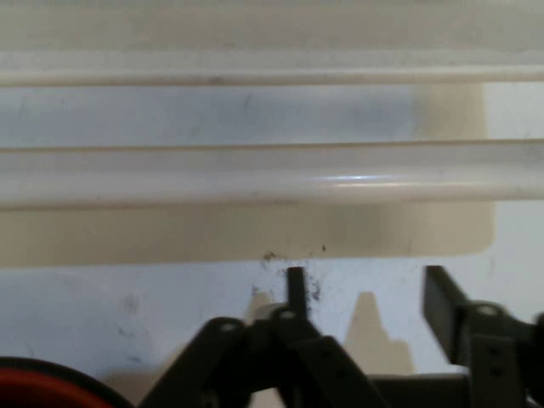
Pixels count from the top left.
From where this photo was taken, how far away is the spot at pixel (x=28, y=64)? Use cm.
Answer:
13.2 centimetres
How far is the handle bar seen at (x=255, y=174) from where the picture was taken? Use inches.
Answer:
6.5 inches
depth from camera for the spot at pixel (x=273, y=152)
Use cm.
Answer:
17.1 centimetres
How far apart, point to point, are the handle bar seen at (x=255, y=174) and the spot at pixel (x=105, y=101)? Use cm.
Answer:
14.5 centimetres
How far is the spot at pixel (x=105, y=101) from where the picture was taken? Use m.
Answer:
0.275 metres
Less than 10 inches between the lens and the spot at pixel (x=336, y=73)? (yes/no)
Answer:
yes
